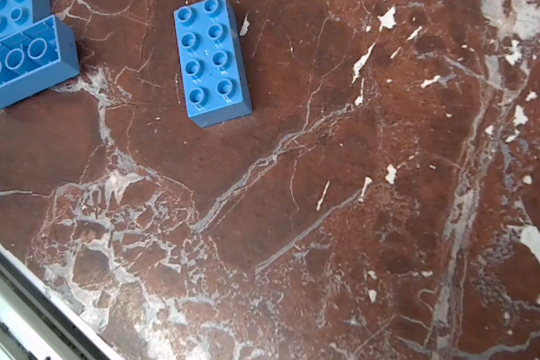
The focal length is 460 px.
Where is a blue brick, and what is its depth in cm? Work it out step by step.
Location: (217, 99)
Opposite edges: (200, 2), (221, 122)
Size in pixels = sqrt((221 - 200)^2 + (122 - 2)^2) = 122 px
Physical size: about 6.5 cm
Distance = focal length * physical size / size in pixels = 460 * 6.5 / 122 = 24.5 cm
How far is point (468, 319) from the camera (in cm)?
20.7
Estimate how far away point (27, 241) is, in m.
0.270
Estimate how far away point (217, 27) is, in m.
0.256
